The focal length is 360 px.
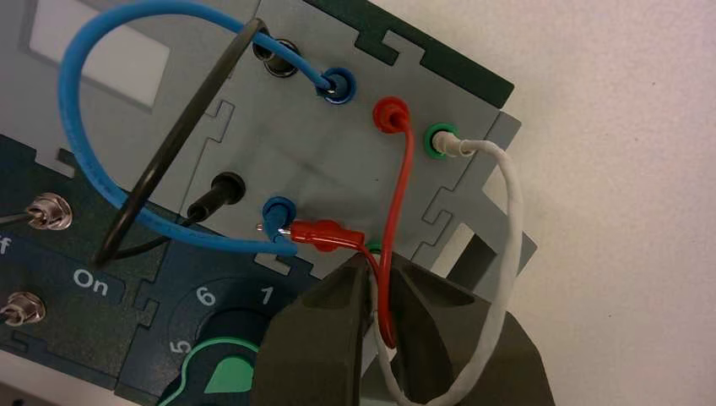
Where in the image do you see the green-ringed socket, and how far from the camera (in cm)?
(436, 134), 13.8 cm

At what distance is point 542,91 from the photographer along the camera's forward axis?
218 mm

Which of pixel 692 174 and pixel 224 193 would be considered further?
pixel 692 174

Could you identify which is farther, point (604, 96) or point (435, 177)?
point (604, 96)

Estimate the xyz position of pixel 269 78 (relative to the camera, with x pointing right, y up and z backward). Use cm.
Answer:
(-3.2, 4.8, -13.7)

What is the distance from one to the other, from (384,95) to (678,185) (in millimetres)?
227

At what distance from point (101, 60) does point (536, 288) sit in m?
0.28

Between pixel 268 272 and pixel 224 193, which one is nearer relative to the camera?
pixel 224 193

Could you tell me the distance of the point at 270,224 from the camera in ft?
0.47

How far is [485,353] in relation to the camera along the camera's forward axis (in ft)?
0.23

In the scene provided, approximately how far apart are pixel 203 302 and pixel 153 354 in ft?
0.14

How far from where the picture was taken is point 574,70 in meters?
0.21

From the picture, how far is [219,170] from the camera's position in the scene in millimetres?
148

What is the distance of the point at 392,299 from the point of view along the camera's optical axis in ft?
0.40

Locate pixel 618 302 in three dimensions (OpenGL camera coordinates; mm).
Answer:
(196, -72, -262)

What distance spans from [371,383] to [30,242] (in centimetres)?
17.3

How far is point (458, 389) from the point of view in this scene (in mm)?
68

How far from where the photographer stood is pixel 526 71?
0.21 meters
